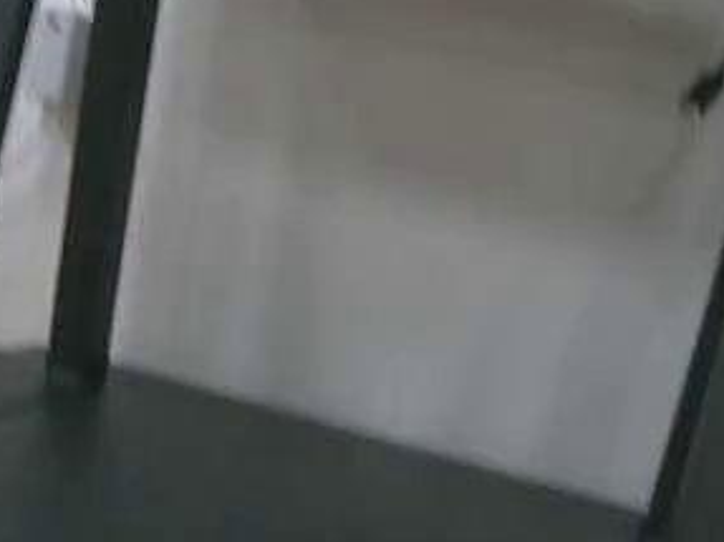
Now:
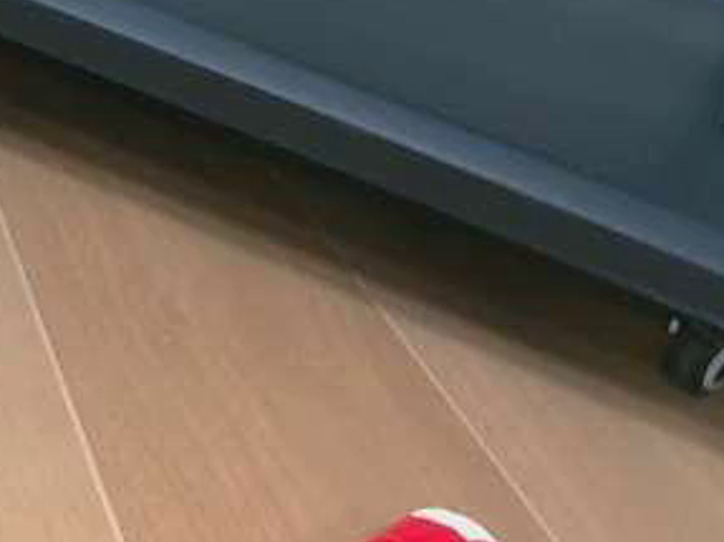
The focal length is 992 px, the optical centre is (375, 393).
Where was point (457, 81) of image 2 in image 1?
out of view
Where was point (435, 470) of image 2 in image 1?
out of view
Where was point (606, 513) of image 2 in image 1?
out of view
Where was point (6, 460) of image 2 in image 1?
out of view
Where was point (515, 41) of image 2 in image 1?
out of view
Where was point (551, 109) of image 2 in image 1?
out of view
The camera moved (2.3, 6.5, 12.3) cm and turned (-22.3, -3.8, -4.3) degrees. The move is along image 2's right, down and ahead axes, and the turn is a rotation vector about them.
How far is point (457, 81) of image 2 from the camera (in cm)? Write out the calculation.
Same point in image 1: out of view, so can't triangulate
Depth by eye ≈ 41.3 cm
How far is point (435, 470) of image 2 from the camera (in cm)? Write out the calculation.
Same point in image 1: out of view, so can't triangulate
Depth by eye ≈ 35.2 cm
